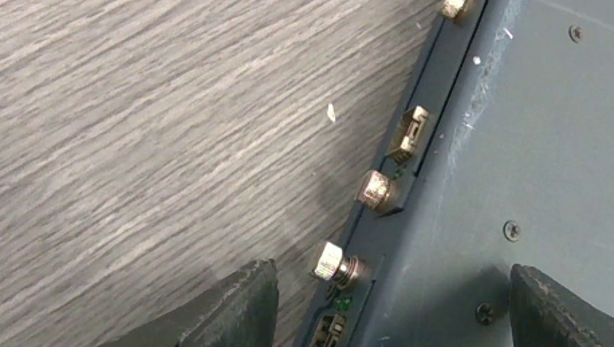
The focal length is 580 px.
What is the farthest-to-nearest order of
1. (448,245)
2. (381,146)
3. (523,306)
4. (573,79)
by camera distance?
(381,146) > (573,79) > (448,245) > (523,306)

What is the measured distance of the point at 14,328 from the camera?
0.491ft

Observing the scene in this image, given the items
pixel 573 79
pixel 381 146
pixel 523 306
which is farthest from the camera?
pixel 381 146

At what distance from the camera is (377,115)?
0.190 m

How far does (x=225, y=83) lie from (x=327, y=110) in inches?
1.25

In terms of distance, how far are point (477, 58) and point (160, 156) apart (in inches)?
3.61

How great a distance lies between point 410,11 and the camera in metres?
0.203

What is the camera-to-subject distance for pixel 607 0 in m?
0.176

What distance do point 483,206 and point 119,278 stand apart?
9.7 cm

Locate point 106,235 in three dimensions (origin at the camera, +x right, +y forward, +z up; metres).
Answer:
(-0.051, 0.160, -0.016)

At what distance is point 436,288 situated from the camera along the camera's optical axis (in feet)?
0.458

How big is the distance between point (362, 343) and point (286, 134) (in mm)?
72

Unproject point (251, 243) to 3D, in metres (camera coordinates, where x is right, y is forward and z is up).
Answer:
(-0.015, 0.170, -0.020)

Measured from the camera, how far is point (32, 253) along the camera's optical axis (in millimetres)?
154

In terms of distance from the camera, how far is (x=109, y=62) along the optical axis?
0.558 ft

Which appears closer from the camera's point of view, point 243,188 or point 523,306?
point 523,306

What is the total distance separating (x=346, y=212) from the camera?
180 mm

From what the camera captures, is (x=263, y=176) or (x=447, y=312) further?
(x=263, y=176)

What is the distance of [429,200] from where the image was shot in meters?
0.145

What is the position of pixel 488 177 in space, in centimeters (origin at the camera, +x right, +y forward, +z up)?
(4.9, 15.0, -0.1)

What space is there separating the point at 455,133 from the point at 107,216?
94 millimetres

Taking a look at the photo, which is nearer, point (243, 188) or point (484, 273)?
point (484, 273)

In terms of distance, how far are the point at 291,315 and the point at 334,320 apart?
0.026 meters
